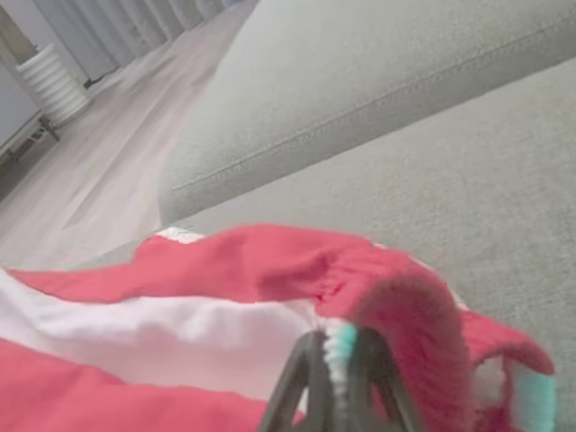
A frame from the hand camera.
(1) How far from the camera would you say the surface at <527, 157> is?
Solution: 27.2cm
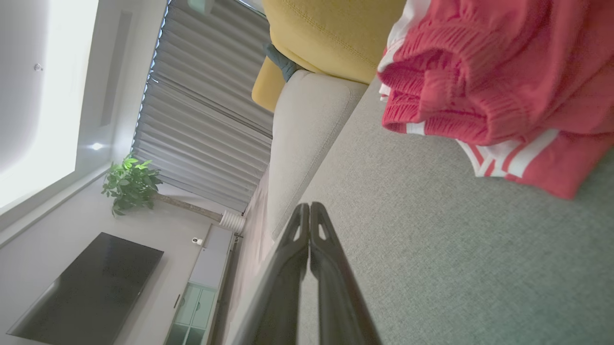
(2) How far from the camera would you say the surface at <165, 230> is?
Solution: 325.5cm
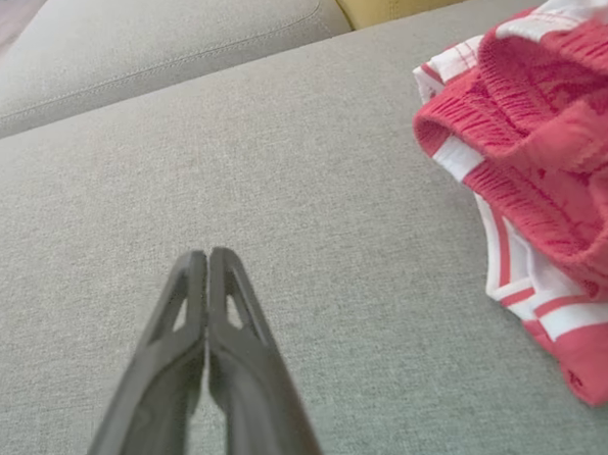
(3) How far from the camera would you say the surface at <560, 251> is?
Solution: 18.3cm
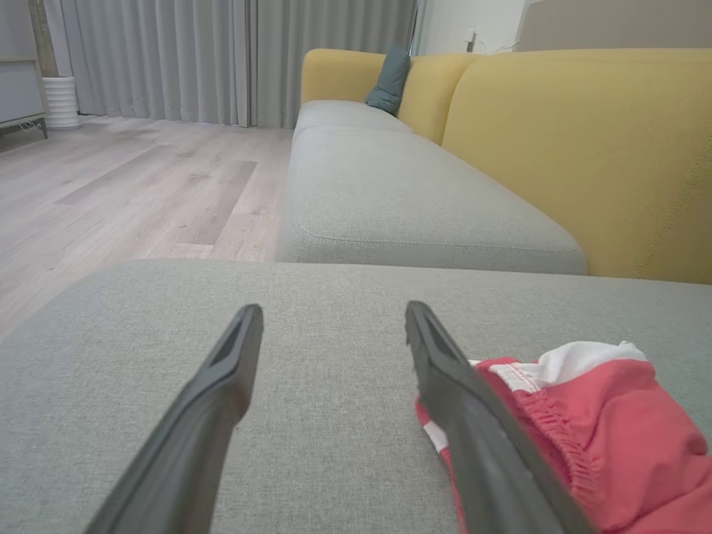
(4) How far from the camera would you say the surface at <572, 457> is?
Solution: 16.6cm
